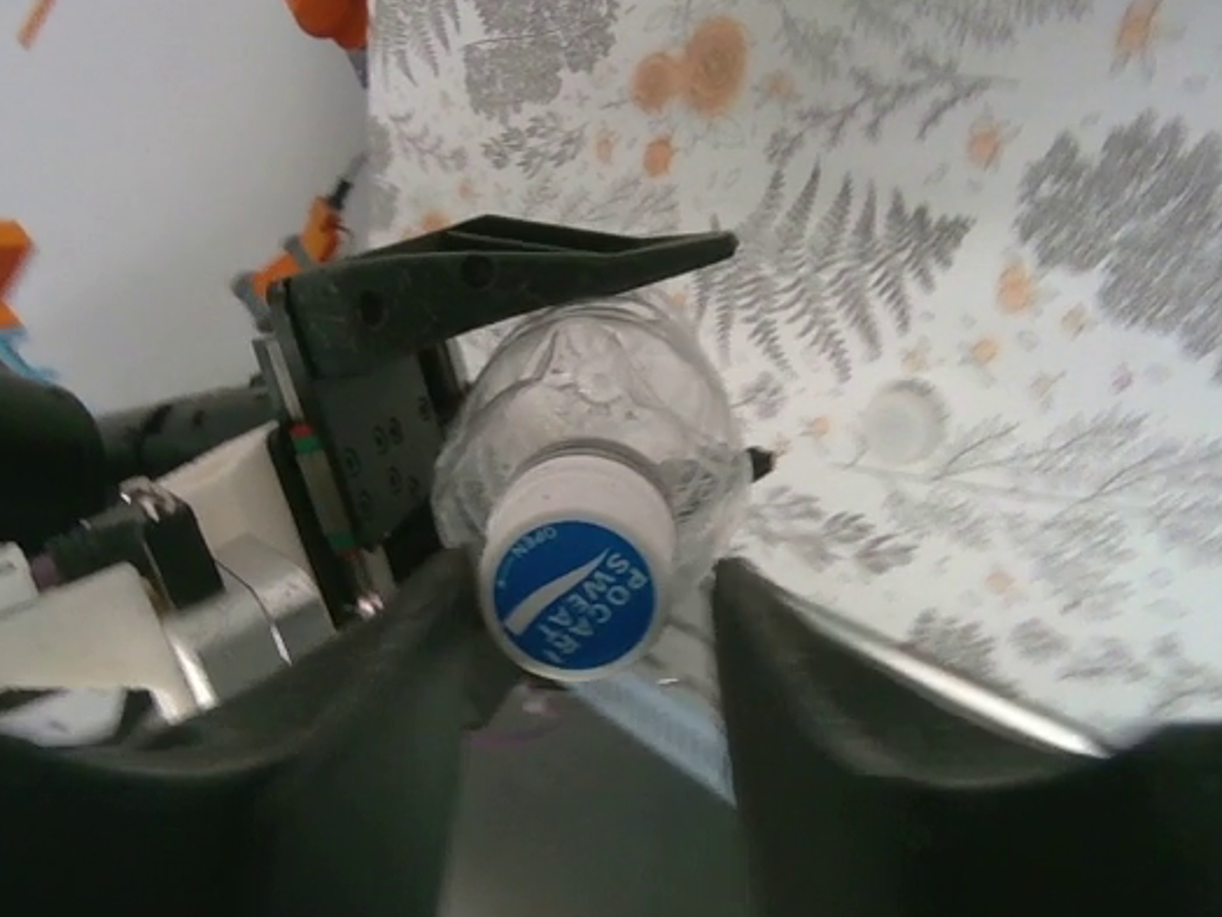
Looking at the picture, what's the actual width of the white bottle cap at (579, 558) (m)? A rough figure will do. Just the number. 0.03
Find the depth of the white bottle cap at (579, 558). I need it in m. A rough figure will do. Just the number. 0.13
